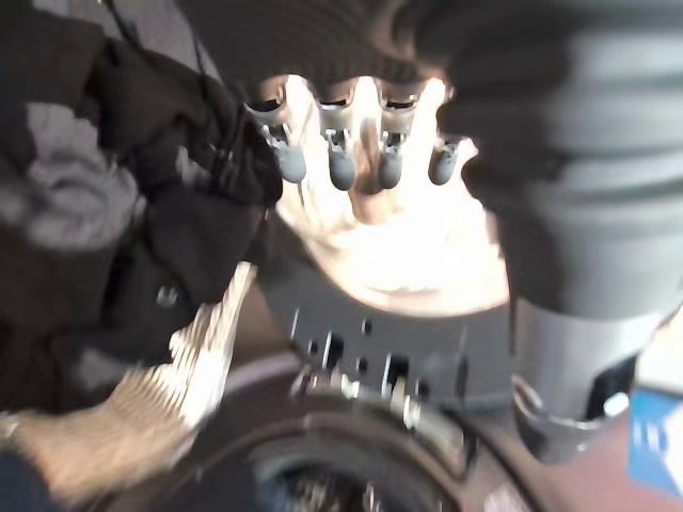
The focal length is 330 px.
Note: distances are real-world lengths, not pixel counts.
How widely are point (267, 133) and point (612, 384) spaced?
0.410ft

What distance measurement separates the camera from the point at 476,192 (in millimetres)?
66

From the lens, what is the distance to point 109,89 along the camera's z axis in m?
0.178

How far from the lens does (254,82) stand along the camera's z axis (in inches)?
3.31

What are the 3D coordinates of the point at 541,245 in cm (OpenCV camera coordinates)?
(3.5, -0.5, 6.1)

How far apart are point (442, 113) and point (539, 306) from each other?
0.143 ft

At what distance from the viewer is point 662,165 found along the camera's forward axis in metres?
0.049

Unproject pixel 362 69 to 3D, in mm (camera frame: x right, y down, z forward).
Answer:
(3, -45, 73)

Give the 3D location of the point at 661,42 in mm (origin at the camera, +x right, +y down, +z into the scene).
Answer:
(36, -27, 38)

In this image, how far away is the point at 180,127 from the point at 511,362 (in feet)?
0.809

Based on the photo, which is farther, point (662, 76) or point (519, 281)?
point (519, 281)

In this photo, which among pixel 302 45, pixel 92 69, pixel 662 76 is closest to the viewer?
pixel 662 76

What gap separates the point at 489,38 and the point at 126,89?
204 mm

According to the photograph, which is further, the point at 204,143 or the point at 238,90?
the point at 204,143

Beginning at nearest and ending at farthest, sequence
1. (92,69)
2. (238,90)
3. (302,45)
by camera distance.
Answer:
(302,45) → (238,90) → (92,69)

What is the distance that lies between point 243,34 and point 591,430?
117mm

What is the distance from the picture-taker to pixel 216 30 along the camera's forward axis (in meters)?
0.067

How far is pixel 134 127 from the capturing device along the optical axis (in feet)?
0.604

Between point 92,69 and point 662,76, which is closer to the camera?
point 662,76

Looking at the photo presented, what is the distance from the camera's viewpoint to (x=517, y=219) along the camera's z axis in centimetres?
6.2

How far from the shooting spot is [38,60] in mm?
156

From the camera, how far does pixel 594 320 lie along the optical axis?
0.209 ft
